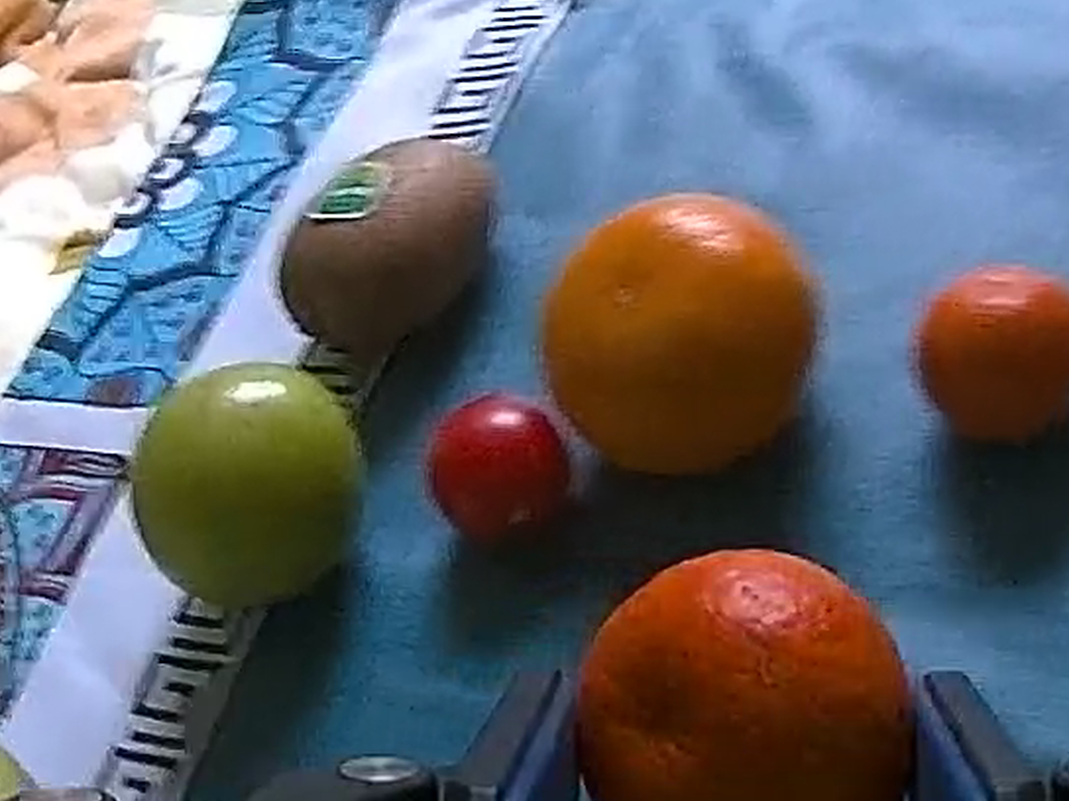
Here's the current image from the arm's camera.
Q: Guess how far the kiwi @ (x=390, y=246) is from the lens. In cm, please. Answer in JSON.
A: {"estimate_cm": 34.5}
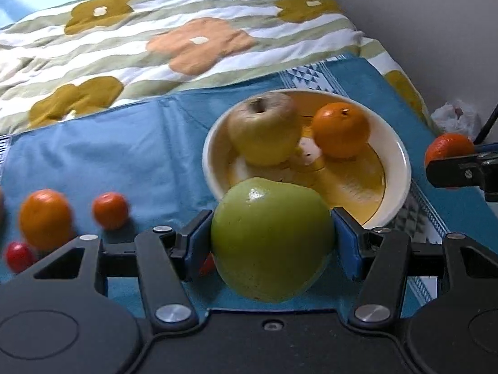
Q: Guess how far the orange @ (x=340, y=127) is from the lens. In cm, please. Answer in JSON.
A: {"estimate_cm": 33.0}
